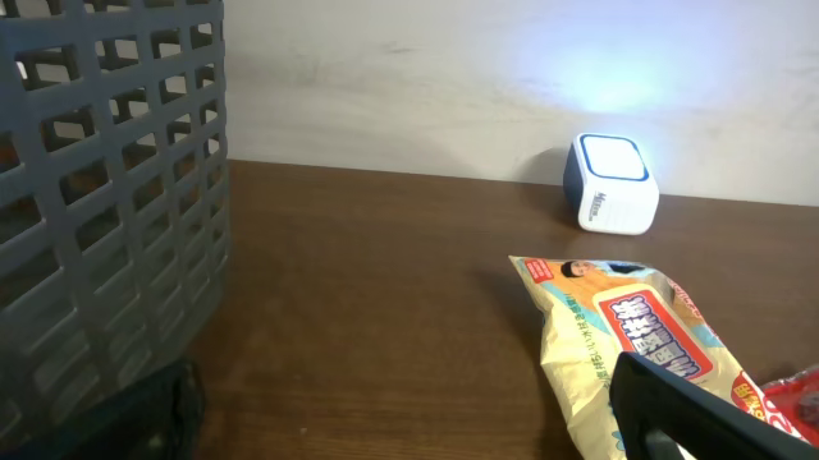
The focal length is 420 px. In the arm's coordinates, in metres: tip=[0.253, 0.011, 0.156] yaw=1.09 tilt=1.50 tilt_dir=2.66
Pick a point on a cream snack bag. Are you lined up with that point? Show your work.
Cream snack bag: at (616, 307)
Spot straight below the gripper: below the picture
Error right in the picture ≈ 0.164 m
Error up in the picture ≈ 0.177 m
Picture right, in the arm's axes = (cos(yaw), sin(yaw)) = (cos(1.09), sin(1.09)) = (0.462, 0.887)
Picture up, in the arm's axes = (-sin(yaw), cos(yaw)) = (-0.887, 0.462)
Move = error right · picture right + error up · picture up = 0.164 · (0.462, 0.887) + 0.177 · (-0.887, 0.462) = (-0.081, 0.227) m
Target = tip + move = (0.253, 0.011) + (-0.081, 0.227) = (0.172, 0.238) m
Distance to move = √((-0.081)² + 0.227²) = 0.241 m
Lined up (within 0.02 m)? 0.241 ≥ 0.02, so no
